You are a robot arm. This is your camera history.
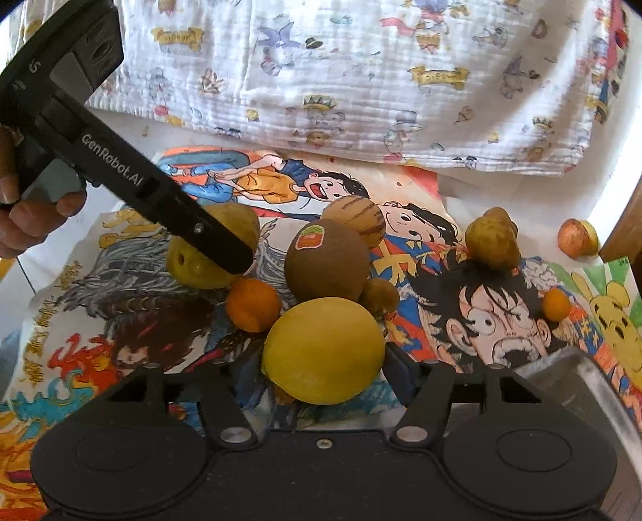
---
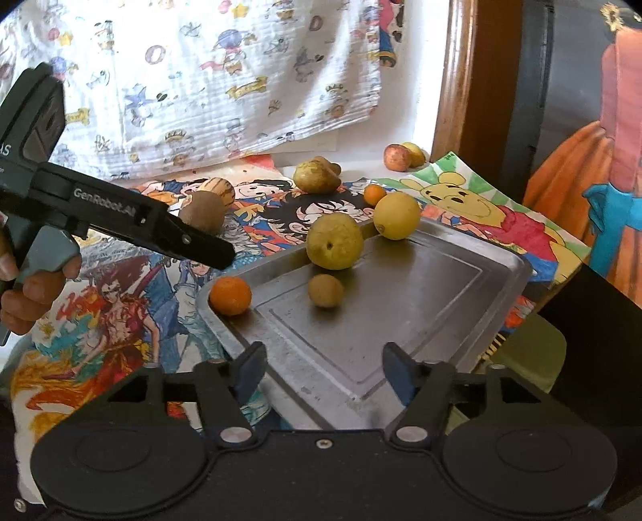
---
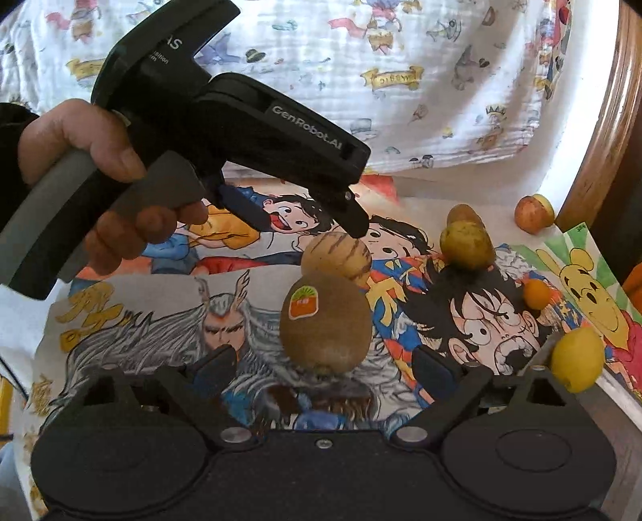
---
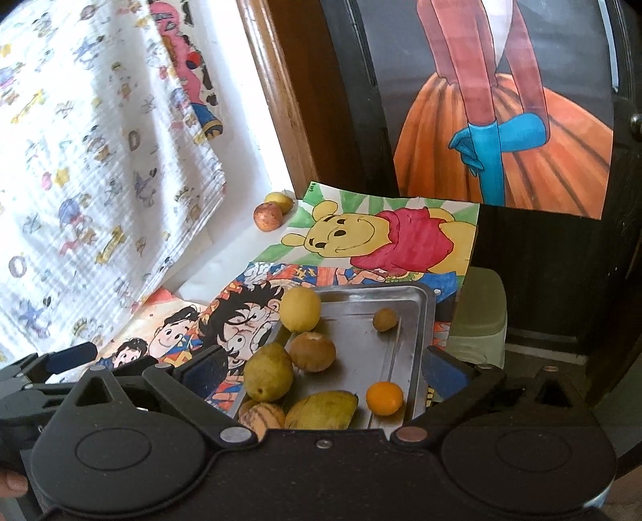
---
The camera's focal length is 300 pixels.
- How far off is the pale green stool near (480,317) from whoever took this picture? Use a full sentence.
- Measured from the camera, the pale green stool near (480,317) is 628 mm away.
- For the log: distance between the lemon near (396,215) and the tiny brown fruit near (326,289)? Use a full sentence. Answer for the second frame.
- The lemon near (396,215) and the tiny brown fruit near (326,289) sit about 137 mm from each other.
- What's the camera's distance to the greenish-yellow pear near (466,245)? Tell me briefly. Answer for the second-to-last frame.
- The depth of the greenish-yellow pear near (466,245) is 268 mm.
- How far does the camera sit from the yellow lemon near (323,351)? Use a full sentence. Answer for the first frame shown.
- Looking through the camera, the yellow lemon near (323,351) is about 116 mm away.
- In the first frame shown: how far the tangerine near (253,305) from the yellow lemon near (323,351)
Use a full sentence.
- Between the tangerine near (253,305) and the yellow lemon near (323,351), the distance is 66 mm.
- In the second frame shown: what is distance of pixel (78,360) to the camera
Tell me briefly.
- The camera depth at pixel (78,360) is 166 mm.
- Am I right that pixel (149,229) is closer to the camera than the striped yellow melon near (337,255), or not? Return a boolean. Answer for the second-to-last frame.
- true
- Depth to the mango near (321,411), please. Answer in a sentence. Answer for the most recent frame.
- The distance between the camera and the mango near (321,411) comes out to 233 mm.
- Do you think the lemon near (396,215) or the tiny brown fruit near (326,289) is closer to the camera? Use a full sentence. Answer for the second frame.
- The lemon near (396,215) and the tiny brown fruit near (326,289) differ in depth, and the closer of them is the tiny brown fruit.
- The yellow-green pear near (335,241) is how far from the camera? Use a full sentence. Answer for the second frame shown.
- In camera coordinates, the yellow-green pear near (335,241) has a depth of 254 mm.
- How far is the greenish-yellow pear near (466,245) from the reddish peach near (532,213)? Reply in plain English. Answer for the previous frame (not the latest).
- Straight-line distance, the greenish-yellow pear near (466,245) to the reddish peach near (532,213): 251 mm.
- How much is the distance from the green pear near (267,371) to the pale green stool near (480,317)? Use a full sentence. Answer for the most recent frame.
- Measured point to point, the green pear near (267,371) and the pale green stool near (480,317) are 541 mm apart.
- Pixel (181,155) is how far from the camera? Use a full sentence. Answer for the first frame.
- Seen from the camera, pixel (181,155) lies at a depth of 324 mm.
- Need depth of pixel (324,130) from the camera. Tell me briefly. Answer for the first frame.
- The picture puts pixel (324,130) at a depth of 315 mm.
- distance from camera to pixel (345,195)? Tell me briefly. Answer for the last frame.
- The distance between the lens and pixel (345,195) is 636 mm.
